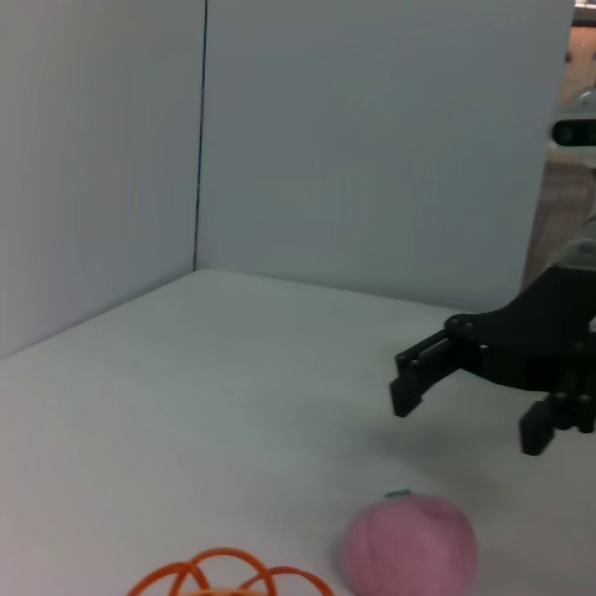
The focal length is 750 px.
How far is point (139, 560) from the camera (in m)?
0.417
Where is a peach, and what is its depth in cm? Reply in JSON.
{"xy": [409, 546], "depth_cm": 37.1}
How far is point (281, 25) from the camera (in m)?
0.871
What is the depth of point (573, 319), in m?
0.419
